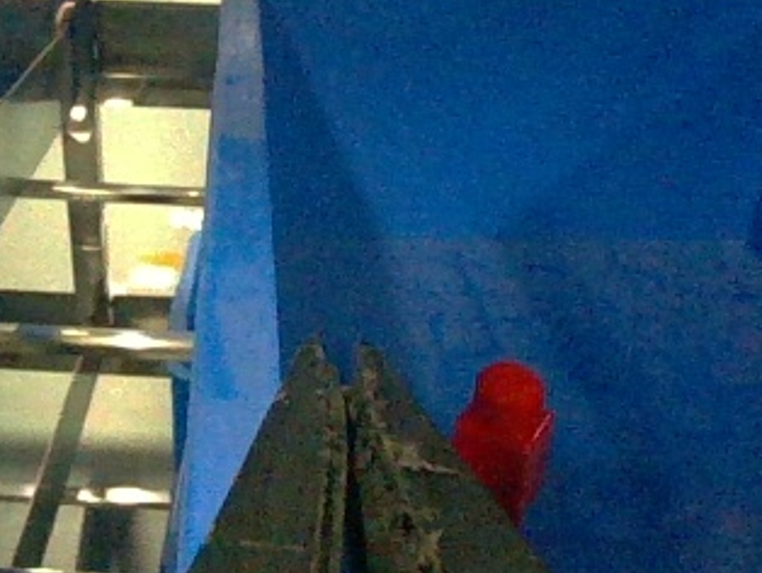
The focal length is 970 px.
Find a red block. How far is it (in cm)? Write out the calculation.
Location: (503, 433)
Endpoints: (461, 416), (546, 456)
Size in the image = √((546 − 461)² + (456 − 416)²) = 94 px
True size ≈ 3.7 cm
Depth = focal length × true size ÷ size in the image = 970 × 3.7 ÷ 94 = 38.2 cm
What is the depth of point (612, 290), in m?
0.56
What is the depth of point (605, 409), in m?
0.46
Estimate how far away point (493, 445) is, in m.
0.37
